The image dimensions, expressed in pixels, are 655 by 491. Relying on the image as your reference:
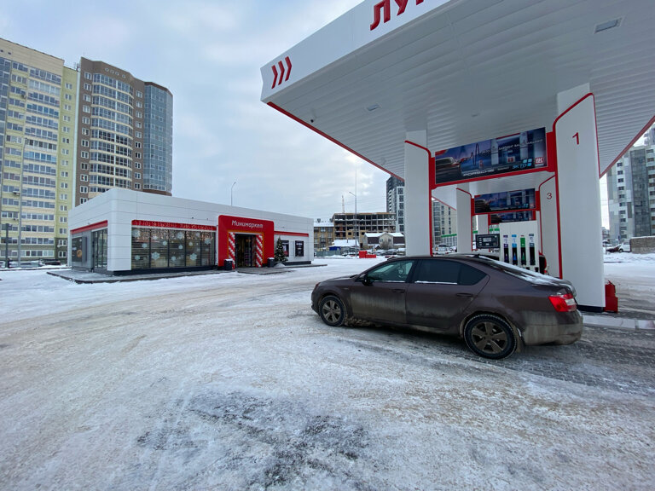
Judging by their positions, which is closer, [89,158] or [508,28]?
[508,28]

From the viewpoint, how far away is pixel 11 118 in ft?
165

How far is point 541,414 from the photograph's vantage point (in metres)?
2.65

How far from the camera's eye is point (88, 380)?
341cm

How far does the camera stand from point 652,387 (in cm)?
318

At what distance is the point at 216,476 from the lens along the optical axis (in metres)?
1.92

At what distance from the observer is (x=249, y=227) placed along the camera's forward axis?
78.2ft

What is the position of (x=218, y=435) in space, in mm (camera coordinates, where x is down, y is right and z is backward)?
(1554, -890, -2354)

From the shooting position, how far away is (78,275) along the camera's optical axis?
17.1 metres

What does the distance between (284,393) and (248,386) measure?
1.46 feet

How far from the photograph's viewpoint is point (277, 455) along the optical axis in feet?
6.93

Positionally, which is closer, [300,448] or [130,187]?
[300,448]

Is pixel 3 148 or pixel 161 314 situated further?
pixel 3 148

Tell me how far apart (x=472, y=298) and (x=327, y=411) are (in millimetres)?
2538

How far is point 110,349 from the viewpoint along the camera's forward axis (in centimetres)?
447

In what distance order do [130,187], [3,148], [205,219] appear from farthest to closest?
[130,187] → [3,148] → [205,219]

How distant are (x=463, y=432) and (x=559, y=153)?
7603mm

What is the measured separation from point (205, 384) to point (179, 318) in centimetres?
387

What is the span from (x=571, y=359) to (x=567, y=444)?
2.31 meters

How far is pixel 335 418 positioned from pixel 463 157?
9.08 m

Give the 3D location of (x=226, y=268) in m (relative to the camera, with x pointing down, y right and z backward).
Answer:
(1.69, -7.54, -21.44)

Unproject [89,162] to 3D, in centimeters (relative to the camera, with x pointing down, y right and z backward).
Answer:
(-1646, -4719, -5691)

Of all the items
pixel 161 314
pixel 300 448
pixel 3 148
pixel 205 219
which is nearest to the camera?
pixel 300 448
